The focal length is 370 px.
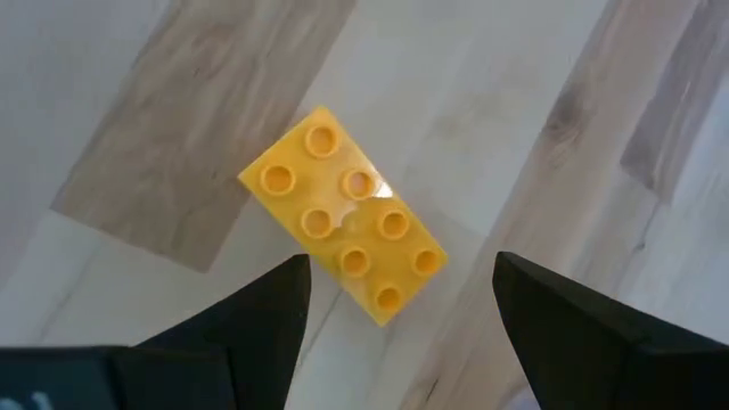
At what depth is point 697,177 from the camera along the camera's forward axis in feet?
0.59

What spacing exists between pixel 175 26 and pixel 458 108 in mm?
97

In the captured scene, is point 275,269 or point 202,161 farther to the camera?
point 202,161

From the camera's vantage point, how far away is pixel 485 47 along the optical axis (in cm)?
13.9

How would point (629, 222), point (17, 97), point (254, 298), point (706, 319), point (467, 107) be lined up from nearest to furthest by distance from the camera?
point (254, 298) → point (17, 97) → point (467, 107) → point (629, 222) → point (706, 319)

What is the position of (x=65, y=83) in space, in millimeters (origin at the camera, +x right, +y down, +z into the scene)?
(-86, -35, 103)

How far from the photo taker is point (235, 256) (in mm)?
121

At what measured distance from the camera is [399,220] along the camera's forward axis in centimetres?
11.3

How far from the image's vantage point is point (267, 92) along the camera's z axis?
119mm

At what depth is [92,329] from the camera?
0.364 ft

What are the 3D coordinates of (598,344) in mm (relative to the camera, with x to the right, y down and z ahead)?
(40, 24, 65)

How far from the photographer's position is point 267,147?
0.394 feet

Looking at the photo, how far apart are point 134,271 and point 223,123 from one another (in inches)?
2.10

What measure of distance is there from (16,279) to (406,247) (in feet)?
0.37

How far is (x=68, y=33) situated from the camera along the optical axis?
0.335 feet

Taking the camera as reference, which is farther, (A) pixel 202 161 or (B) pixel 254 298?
(A) pixel 202 161

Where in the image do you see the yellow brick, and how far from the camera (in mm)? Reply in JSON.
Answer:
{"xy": [343, 231], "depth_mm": 109}

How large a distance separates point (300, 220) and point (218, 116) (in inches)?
1.71
